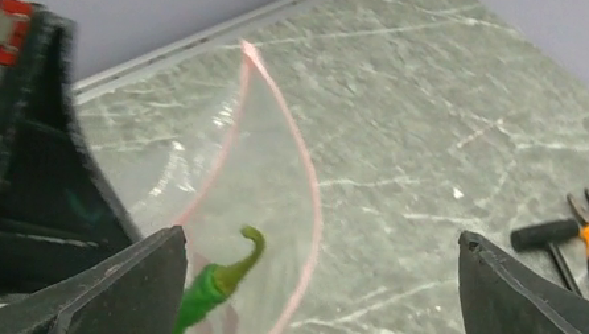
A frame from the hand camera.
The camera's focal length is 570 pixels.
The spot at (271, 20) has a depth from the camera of 74.3 centimetres.
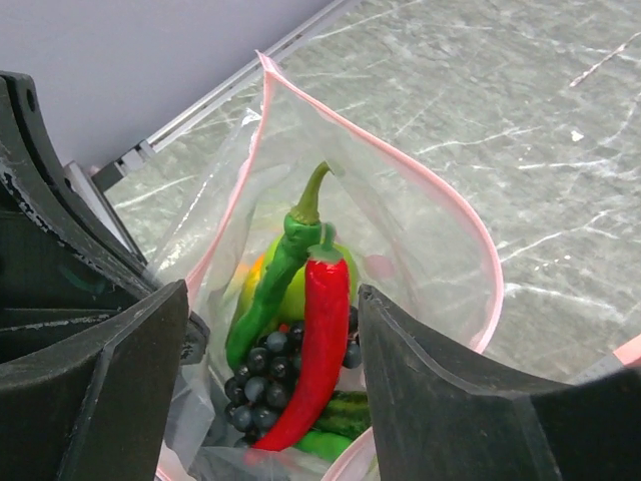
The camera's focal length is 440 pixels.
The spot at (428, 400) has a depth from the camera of 7.6 centimetres.
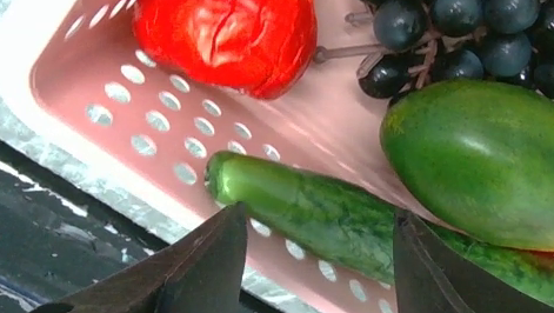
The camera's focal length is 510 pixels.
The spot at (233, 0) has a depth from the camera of 15.3 centimetres.
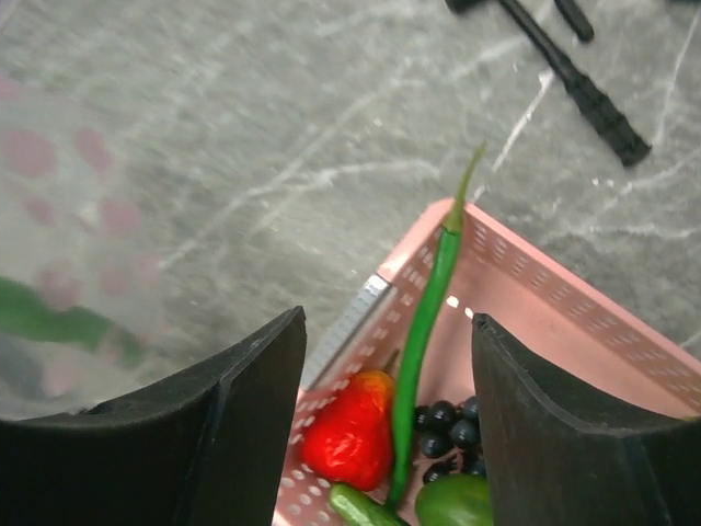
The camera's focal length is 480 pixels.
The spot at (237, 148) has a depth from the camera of 41.6 centimetres.
